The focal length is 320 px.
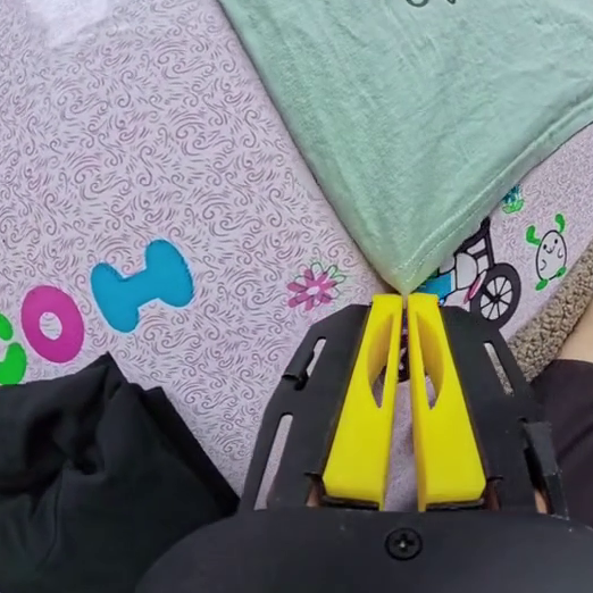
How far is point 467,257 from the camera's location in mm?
200

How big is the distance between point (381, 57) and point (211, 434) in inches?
9.90

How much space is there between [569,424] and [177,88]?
31.6 cm

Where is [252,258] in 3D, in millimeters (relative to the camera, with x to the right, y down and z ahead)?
(-23, -20, 171)

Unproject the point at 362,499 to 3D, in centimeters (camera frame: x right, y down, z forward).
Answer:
(1.2, 4.4, 6.0)

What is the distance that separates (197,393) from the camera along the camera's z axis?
18.1 cm

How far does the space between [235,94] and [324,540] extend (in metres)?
0.180

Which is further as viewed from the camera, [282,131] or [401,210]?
[401,210]

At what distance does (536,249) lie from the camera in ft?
0.710

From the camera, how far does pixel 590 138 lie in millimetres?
200

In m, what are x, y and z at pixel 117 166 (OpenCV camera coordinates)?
(-0.092, -0.062, 0.144)

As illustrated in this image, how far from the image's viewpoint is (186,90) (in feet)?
0.467

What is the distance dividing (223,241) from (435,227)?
128 millimetres

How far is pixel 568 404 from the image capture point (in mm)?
163

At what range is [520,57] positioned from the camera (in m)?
0.170

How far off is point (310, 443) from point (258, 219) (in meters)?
0.122

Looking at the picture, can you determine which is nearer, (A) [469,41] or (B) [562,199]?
(A) [469,41]

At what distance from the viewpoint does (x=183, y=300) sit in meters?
0.168

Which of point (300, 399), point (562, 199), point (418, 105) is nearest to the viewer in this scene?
point (300, 399)

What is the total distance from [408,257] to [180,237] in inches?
5.14

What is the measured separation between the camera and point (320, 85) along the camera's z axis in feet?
0.503

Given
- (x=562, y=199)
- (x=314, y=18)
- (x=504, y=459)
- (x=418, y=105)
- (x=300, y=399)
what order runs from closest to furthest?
(x=504, y=459) → (x=300, y=399) → (x=314, y=18) → (x=418, y=105) → (x=562, y=199)

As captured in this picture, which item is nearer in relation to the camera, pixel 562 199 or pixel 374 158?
pixel 374 158
